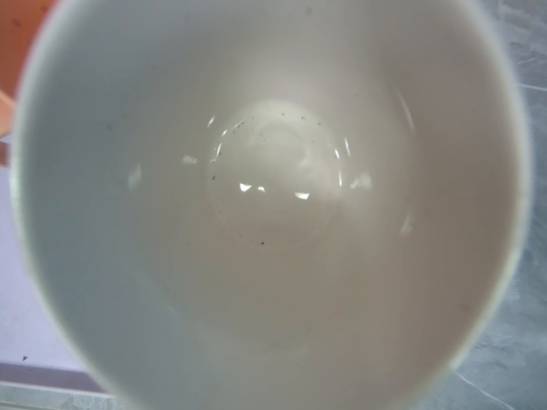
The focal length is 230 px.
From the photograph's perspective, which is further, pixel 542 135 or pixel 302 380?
pixel 542 135

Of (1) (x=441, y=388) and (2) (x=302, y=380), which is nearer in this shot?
(2) (x=302, y=380)

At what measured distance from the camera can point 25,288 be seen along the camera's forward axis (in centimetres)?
19.3

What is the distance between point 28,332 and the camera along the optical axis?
0.194 meters

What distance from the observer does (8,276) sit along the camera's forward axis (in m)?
0.193

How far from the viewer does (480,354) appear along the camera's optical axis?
0.632 feet

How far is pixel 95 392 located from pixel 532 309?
1.172 ft

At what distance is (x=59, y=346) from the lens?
0.636 ft

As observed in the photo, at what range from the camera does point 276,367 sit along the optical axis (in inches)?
2.94

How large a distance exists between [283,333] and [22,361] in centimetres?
25.1

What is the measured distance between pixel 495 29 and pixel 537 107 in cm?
7.0

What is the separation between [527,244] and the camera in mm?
190

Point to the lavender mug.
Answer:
(274, 213)

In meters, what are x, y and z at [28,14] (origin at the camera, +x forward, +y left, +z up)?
(0.112, 0.122, 0.089)

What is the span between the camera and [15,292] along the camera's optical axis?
0.634 ft

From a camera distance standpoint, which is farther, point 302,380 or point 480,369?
point 480,369

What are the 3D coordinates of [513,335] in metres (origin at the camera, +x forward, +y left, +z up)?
(0.192, -0.198, -0.101)

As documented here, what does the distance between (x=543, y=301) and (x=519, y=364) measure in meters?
0.053
